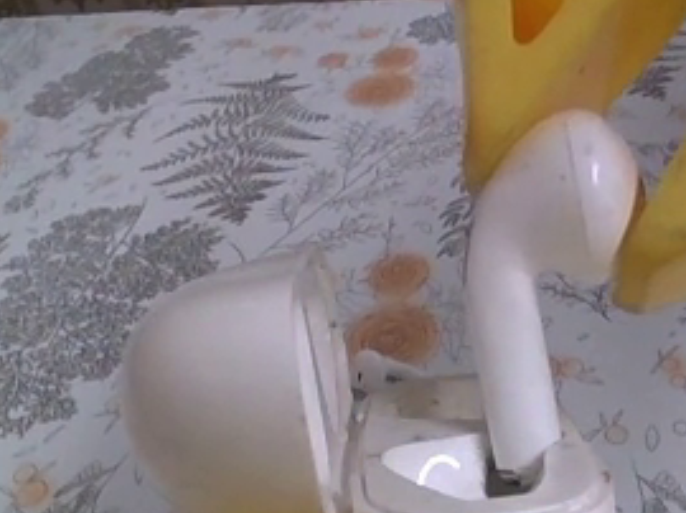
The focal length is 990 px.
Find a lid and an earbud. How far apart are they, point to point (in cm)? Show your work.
Lid: pixel (237, 379), depth ≈ 7.0 cm
Earbud: pixel (552, 209), depth ≈ 8.2 cm
Difference across the image ≈ 2.6 cm
Depth difference = 8.2 - 7.0 = 1.2 cm
Straight-line distance = √(difference across the image² + depth difference²) = √(2.6² + 1.2²) = 2.9 cm
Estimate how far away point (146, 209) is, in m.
0.499
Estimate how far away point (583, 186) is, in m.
0.081
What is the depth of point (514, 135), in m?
0.084
